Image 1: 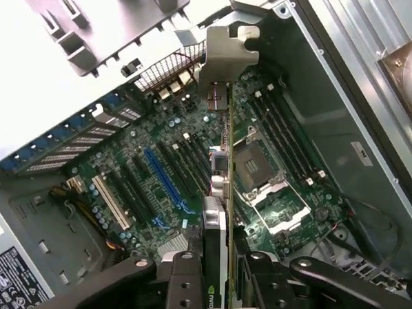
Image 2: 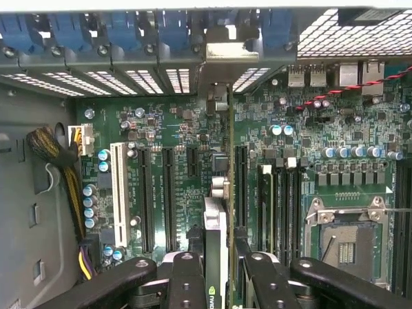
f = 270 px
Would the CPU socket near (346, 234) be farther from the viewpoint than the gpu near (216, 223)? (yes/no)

yes

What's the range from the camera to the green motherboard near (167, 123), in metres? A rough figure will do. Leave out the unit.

0.23

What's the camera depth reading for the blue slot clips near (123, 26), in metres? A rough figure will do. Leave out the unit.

0.10

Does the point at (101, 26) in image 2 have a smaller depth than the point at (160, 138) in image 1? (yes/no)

yes

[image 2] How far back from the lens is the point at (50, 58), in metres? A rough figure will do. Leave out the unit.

0.12

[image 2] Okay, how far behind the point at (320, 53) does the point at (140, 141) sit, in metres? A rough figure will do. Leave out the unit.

0.04

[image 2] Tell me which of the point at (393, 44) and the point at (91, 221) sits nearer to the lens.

point at (393, 44)

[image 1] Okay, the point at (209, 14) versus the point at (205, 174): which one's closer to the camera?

point at (209, 14)

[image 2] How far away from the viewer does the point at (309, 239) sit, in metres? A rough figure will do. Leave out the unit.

0.24

